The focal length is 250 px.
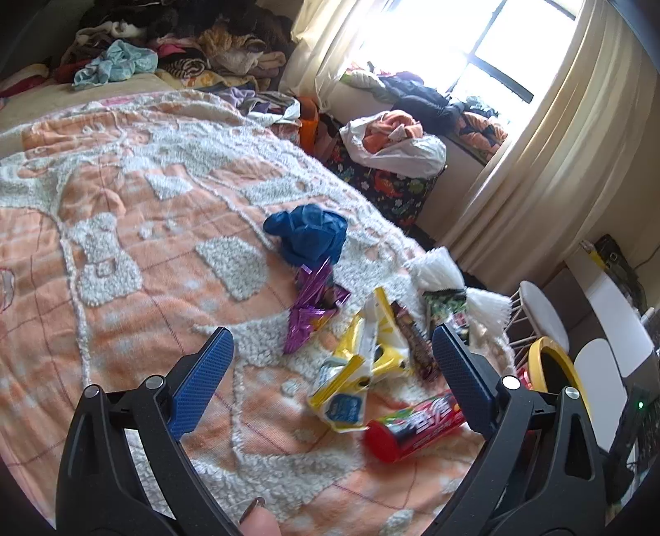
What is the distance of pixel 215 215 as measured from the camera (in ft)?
0.68

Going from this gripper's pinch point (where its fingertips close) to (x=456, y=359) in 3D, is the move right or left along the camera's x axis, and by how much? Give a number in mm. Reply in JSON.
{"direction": "right", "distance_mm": 48}

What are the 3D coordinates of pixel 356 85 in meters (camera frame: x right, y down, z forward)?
(0.169, -1.121, 1.319)

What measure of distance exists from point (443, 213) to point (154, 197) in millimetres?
1408

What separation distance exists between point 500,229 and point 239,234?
133.4 cm

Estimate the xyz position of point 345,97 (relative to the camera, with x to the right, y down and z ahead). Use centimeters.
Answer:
(10.4, -107.1, 139.1)

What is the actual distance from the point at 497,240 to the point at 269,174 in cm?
127.6

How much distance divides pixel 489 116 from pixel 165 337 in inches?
65.47

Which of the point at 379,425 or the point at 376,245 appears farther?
the point at 376,245

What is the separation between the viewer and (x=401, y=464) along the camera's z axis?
123 millimetres

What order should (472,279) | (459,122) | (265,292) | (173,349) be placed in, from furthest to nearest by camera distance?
(472,279) > (459,122) > (265,292) > (173,349)

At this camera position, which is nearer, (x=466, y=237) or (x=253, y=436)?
(x=253, y=436)

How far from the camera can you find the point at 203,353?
0.271 ft

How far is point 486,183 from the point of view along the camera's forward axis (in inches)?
40.49

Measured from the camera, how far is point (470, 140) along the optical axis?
1.12 m

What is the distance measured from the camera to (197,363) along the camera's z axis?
77 mm

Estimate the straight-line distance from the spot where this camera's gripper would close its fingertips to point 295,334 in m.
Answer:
0.03

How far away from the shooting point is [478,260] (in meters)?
1.24

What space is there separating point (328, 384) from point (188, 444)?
0.270ft

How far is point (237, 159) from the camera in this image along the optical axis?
297 mm

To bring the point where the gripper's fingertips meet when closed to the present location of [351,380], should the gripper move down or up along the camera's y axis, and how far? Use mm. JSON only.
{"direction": "down", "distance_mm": 27}

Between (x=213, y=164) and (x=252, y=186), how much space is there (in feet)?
0.24

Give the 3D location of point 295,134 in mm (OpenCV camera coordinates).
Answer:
(-181, -687, 1233)

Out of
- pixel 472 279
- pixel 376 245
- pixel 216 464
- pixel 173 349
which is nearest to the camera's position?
pixel 216 464

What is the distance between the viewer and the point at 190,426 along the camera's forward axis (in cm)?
6.1

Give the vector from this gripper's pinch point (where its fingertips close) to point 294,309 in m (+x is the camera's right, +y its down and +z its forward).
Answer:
(-0.021, -0.006, 0.023)

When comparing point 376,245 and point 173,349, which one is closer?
point 173,349
